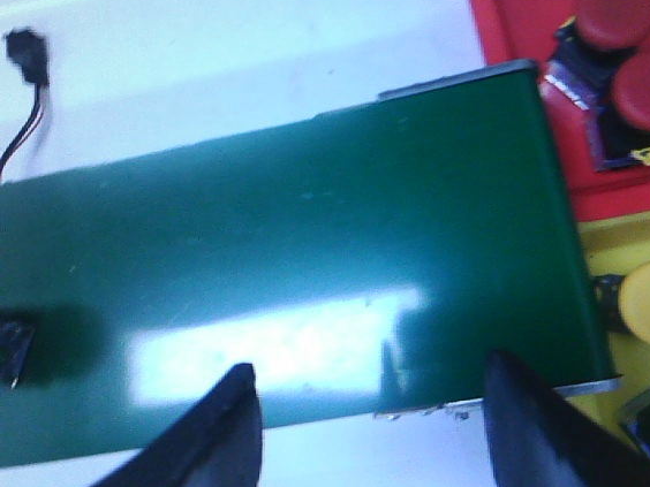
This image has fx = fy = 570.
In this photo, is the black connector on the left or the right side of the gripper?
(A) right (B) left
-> (B)
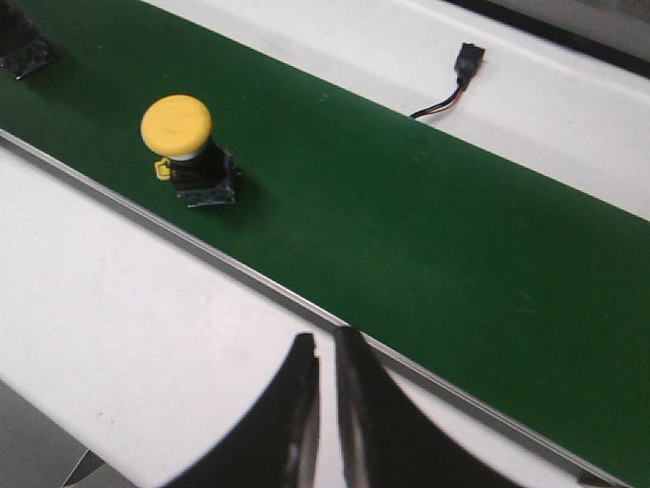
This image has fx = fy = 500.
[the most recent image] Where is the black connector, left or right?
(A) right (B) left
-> (A)
